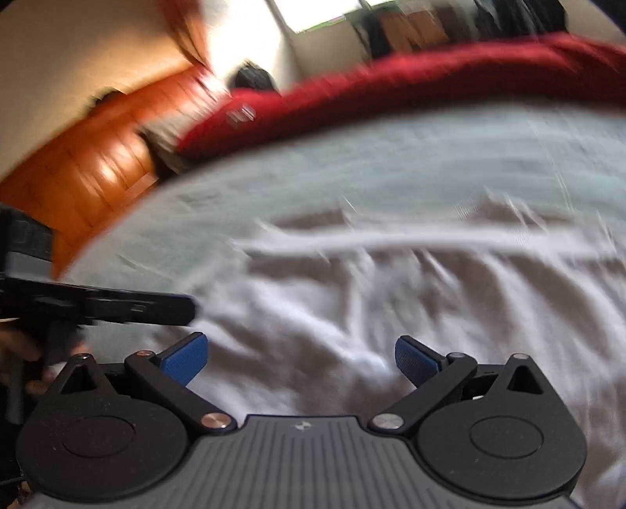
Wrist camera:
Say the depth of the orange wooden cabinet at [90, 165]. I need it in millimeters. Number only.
1019

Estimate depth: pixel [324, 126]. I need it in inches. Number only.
28.6

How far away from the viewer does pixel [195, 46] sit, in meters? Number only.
1.359

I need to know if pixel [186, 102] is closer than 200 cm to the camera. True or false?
true

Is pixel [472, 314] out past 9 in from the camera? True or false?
false

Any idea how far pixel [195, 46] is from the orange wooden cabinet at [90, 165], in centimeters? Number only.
103.9

